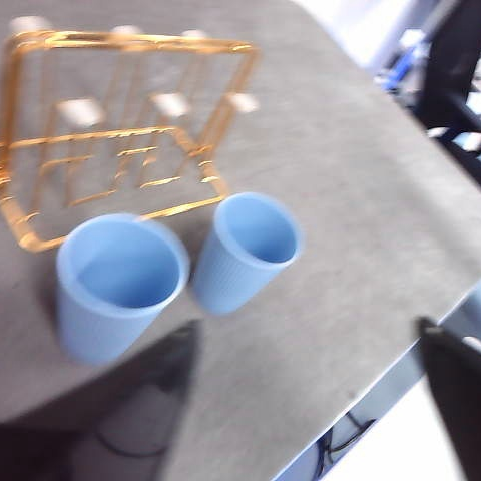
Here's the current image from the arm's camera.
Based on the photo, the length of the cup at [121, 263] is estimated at 11 centimetres.
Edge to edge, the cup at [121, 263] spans 8 centimetres.
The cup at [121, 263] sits 37 centimetres from the camera.
